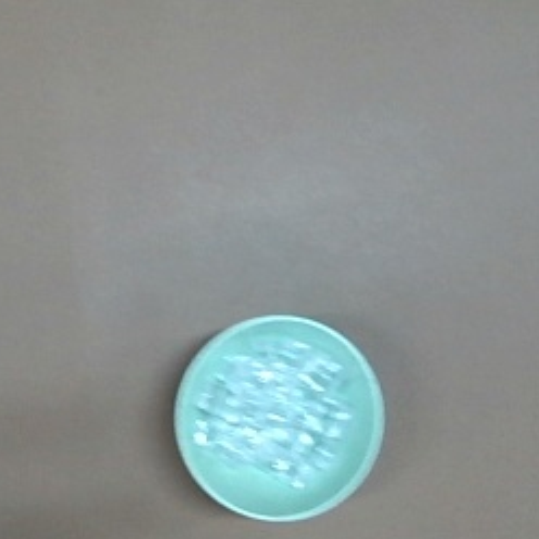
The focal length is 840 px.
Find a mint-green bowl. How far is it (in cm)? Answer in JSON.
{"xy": [279, 377], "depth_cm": 57.6}
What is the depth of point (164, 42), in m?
0.591
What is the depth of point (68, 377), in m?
0.589
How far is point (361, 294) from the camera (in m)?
0.605
